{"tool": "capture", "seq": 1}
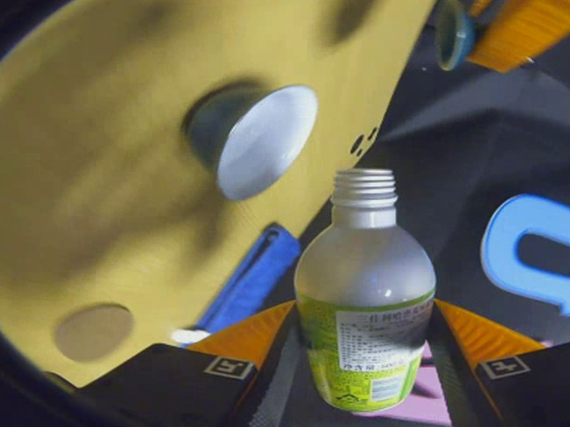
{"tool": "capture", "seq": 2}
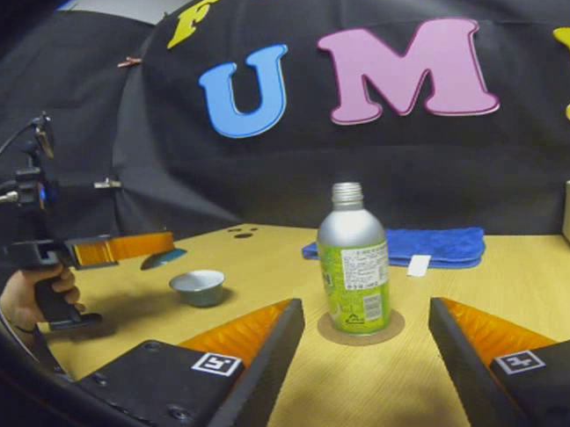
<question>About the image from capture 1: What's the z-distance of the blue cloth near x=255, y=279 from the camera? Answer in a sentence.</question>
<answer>In camera coordinates, the blue cloth near x=255, y=279 has a depth of 0.402 m.</answer>
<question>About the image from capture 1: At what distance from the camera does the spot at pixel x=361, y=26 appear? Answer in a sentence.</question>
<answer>The z-distance from the camera to the spot at pixel x=361, y=26 is 0.219 m.</answer>
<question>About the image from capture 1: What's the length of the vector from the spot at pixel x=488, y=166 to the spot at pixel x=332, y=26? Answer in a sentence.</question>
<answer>The segment joining the spot at pixel x=488, y=166 and the spot at pixel x=332, y=26 has a length of 0.579 m.</answer>
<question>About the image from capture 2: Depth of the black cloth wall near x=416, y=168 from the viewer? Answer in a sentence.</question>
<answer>The black cloth wall near x=416, y=168 lies at roughly 0.518 m from the camera.</answer>
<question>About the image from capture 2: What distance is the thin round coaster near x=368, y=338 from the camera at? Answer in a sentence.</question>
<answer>Judging by eye, the thin round coaster near x=368, y=338 is 0.242 m from the camera.</answer>
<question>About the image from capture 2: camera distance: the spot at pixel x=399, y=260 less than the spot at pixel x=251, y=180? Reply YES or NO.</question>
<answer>YES</answer>
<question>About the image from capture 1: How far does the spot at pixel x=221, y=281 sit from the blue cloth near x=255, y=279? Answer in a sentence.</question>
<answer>As the crow flies, the blue cloth near x=255, y=279 to the spot at pixel x=221, y=281 is 0.075 m.</answer>
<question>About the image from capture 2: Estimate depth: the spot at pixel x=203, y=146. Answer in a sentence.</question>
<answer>Looking through the camera, the spot at pixel x=203, y=146 is about 0.846 m away.</answer>
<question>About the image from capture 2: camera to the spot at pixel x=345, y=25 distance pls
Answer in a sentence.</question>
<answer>From the lens, the spot at pixel x=345, y=25 is about 0.456 m away.</answer>
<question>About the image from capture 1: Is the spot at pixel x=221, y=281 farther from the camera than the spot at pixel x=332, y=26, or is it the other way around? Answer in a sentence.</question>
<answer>Checking the spot at pixel x=221, y=281 against the spot at pixel x=332, y=26, the farther from the camera turns out to be the spot at pixel x=221, y=281.</answer>
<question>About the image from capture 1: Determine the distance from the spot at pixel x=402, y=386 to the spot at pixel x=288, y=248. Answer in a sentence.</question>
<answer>The distance separating the spot at pixel x=402, y=386 and the spot at pixel x=288, y=248 is roughly 0.352 m.</answer>
